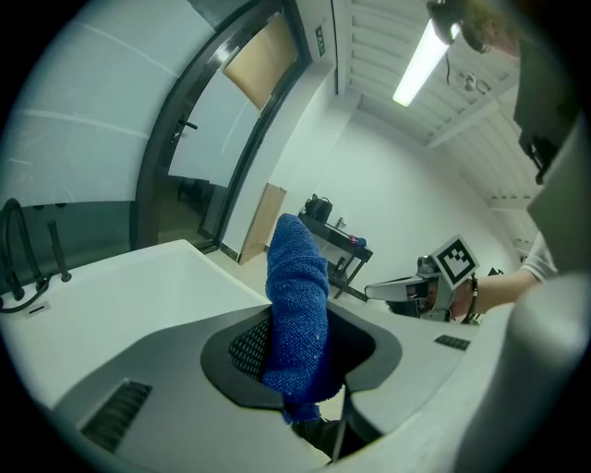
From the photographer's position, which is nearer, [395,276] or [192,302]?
[192,302]

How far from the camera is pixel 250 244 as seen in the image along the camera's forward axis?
1.645 metres

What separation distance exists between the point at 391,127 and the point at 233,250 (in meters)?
2.984

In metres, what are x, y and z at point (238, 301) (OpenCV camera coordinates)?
(-0.275, 0.307, 0.577)

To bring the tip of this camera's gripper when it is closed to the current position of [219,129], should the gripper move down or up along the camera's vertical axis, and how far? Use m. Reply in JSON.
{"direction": "up", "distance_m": 0.885}

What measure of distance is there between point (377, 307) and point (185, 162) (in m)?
2.595

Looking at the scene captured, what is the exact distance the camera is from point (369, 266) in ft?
6.843

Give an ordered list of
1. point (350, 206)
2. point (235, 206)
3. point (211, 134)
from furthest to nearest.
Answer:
point (350, 206) > point (235, 206) > point (211, 134)

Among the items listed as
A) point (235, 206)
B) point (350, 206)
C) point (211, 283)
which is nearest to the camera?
point (211, 283)

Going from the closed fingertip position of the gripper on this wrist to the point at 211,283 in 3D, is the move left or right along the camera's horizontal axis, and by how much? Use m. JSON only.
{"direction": "left", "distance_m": 0.428}

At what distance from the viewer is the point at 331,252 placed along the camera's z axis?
207.5cm

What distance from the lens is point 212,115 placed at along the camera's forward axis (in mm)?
730

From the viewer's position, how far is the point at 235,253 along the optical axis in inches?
62.72

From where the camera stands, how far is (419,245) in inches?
72.96

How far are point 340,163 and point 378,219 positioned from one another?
1016 millimetres

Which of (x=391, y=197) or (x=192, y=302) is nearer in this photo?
(x=192, y=302)

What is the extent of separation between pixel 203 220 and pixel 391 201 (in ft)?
8.141

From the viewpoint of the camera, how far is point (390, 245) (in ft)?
6.460

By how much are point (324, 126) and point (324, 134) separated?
13.4 cm

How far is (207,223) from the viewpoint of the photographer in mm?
1314

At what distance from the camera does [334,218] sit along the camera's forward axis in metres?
2.077

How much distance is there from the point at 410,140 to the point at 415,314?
271.9cm

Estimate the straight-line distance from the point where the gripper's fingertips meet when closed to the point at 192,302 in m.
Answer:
0.841

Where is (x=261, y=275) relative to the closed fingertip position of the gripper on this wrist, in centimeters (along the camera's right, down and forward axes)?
(-45.7, 44.7, 153.3)

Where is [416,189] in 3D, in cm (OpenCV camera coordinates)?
(183.6, -70.8, 174.4)

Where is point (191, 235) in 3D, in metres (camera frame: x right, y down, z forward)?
(-1.051, 0.000, 1.178)

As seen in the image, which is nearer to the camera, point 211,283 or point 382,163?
point 211,283
